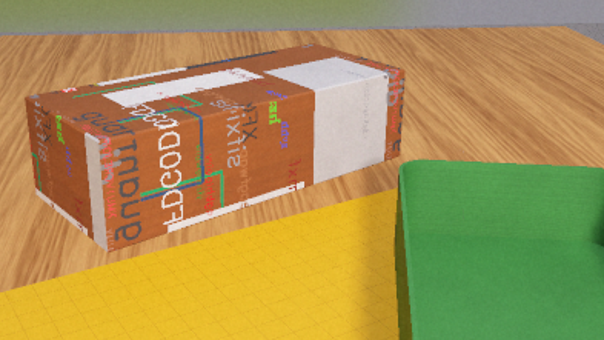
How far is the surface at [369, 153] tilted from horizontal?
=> 90 deg
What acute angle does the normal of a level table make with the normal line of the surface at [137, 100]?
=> 0 deg
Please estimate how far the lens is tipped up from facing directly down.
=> 67 deg
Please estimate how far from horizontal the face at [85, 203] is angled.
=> 90 deg
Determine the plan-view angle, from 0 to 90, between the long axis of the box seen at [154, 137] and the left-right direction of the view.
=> 40 deg
